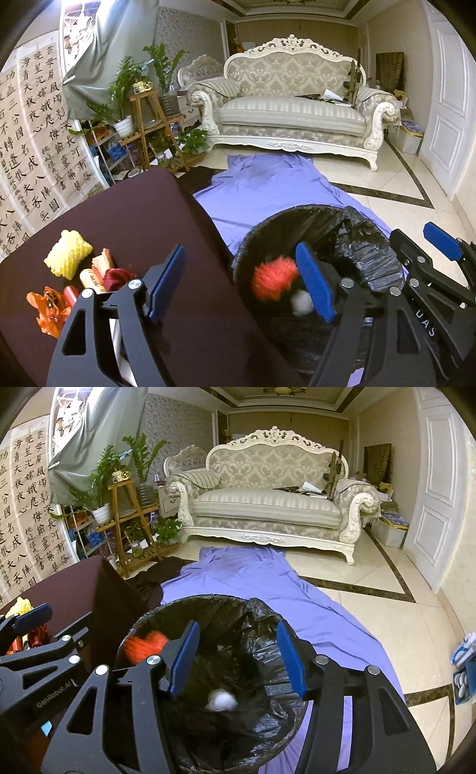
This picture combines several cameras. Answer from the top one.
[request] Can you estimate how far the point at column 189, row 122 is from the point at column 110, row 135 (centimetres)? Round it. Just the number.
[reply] 147
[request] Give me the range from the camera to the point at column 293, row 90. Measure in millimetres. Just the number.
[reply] 1611
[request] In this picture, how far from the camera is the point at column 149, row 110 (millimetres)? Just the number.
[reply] 1187
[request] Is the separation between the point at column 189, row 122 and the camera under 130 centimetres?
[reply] No.
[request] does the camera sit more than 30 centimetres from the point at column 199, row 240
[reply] No.
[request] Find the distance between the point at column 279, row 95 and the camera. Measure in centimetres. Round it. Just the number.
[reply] 167
